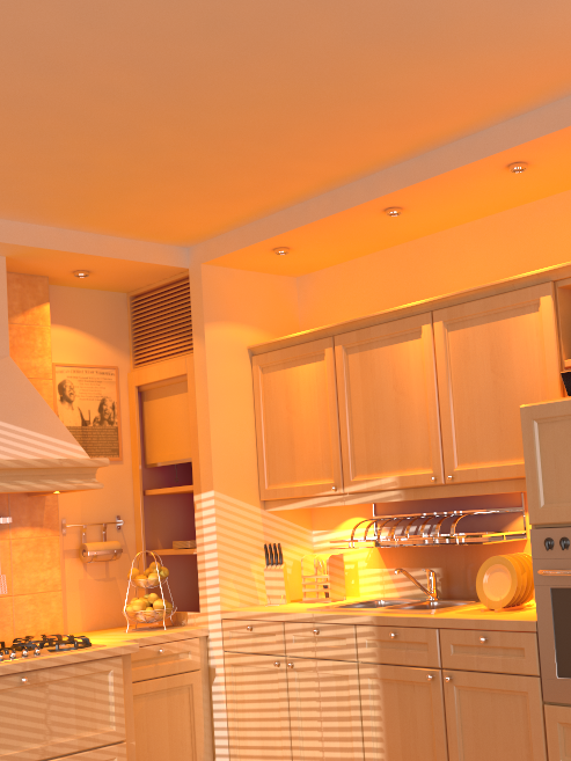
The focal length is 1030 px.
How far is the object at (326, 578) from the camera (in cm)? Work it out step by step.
Opposite edges: (321, 554), (321, 602)
Physical span ≈ 22.8 cm
Span in the image = 602 - 554 = 48 px
Distance = focal length * physical span / span in the image = 1030 * 22.8 / 48 = 489.2 cm
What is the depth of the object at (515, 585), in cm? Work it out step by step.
Opposite edges: (515, 554), (514, 606)
Physical span ≈ 20.0 cm
Span in the image = sqrt((515 - 514)^2 + (606 - 554)^2) = 52 px
Distance = focal length * physical span / span in the image = 1030 * 20.0 / 52 = 396.2 cm
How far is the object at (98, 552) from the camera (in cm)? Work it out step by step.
Opposite edges: (80, 553), (123, 550)
Physical span ≈ 21.2 cm
Span in the image = sqrt((123 - 80)^2 + (553 - 550)^2) = 43 px
Distance = focal length * physical span / span in the image = 1030 * 21.2 / 43 = 507.8 cm
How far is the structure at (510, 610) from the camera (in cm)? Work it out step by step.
Opposite edges: (483, 609), (536, 609)
Physical span ≈ 20.4 cm
Span in the image = 536 - 483 = 53 px
Distance = focal length * physical span / span in the image = 1030 * 20.4 / 53 = 396.5 cm
